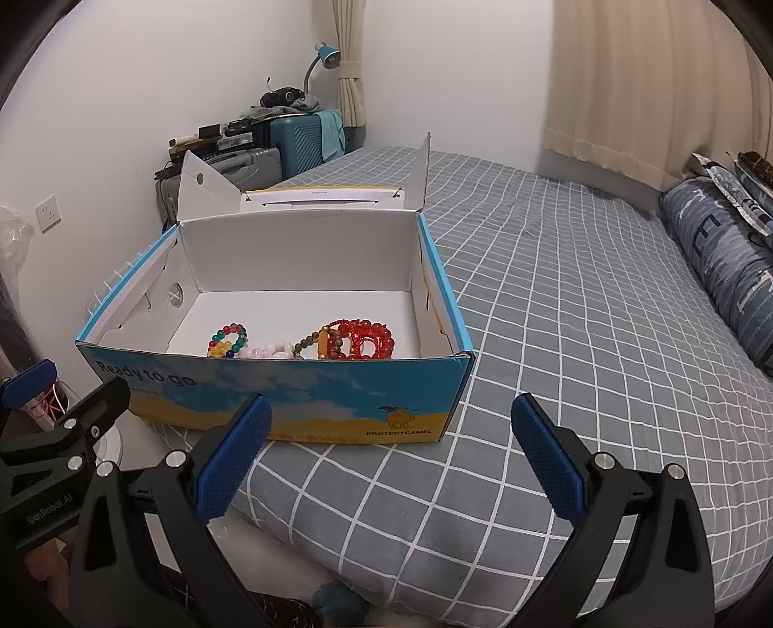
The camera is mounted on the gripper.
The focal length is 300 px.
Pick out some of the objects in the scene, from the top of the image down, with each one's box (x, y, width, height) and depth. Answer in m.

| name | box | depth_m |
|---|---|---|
| teal suitcase | [271, 114, 52, 66] | 0.977 |
| blue cardboard box | [76, 137, 398, 306] | 0.375 |
| gray suitcase | [156, 148, 126, 82] | 0.895 |
| red bead bracelet | [327, 319, 68, 41] | 0.335 |
| multicolored bead bracelet | [292, 319, 103, 41] | 0.311 |
| multicolored bead bracelet | [207, 323, 40, 35] | 0.300 |

